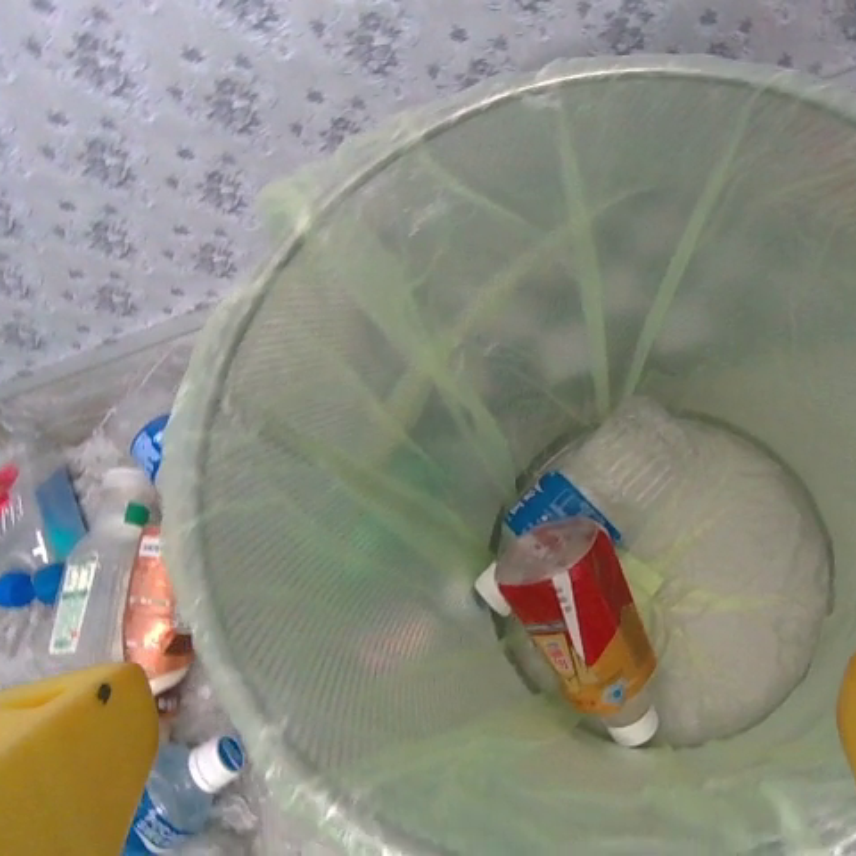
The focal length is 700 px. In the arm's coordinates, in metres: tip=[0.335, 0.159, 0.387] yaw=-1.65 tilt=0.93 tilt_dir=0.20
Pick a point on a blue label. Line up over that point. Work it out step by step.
Blue label: pixel (551, 500)
Spot straight below the gripper: (712, 737)
Offset right in the image ≈ -0.072 m
Offset up in the image ≈ 0.136 m
Image right, in the arm's axes = (cos(yaw), sin(yaw)) = (cos(-1.65), sin(-1.65)) = (-0.079, -0.997)
Image up, in the arm's axes = (-sin(yaw), cos(yaw)) = (0.997, -0.079)
Move = offset right · image right + offset up · image up = -0.072 · (-0.079, -0.997) + 0.136 · (0.997, -0.079) = (0.141, 0.061) m
Target = tip + move = (0.335, 0.159) + (0.141, 0.061) = (0.476, 0.220) m
Length of the move = √(0.141² + 0.061²) = 0.154 m
Lined up before moving (within 0.02 m)? 0.154 ≥ 0.02, so no
